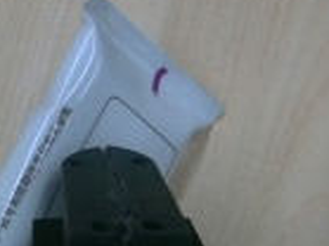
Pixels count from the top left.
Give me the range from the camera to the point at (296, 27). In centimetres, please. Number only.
15.1
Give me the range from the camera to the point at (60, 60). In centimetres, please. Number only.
15.1
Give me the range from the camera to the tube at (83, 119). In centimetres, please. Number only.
10.0
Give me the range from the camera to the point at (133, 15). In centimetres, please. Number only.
15.5
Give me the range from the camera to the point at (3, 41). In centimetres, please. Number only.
15.4
